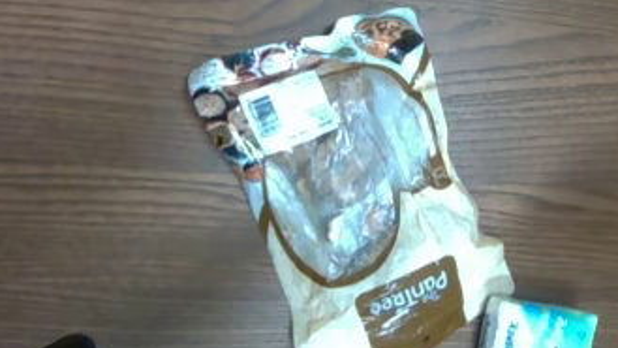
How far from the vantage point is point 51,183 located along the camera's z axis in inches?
15.31

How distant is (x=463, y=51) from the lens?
1.371 ft

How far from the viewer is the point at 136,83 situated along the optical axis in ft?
1.294

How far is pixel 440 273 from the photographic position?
0.383 meters

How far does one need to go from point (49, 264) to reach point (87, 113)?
0.298 ft

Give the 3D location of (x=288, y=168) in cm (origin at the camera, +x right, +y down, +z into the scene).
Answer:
(-1.1, -0.4, 38.0)

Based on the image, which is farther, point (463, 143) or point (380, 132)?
point (463, 143)

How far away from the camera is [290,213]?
1.268 ft

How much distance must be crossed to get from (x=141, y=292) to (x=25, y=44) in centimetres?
16.2

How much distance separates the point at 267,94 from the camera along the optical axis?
0.374 meters

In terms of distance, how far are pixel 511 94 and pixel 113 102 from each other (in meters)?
0.263

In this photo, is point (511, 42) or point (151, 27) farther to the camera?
point (511, 42)

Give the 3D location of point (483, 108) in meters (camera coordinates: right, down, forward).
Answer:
(0.124, -0.047, 0.419)

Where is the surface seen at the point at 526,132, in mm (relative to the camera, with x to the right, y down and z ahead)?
(158, -30, 423)

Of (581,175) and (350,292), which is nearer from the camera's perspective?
(350,292)

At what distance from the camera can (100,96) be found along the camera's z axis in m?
0.392

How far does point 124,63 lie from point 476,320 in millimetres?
285

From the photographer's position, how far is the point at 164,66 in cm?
39.6

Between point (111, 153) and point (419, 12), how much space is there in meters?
0.218

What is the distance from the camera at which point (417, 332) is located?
39.4cm

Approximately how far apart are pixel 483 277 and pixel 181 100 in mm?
229
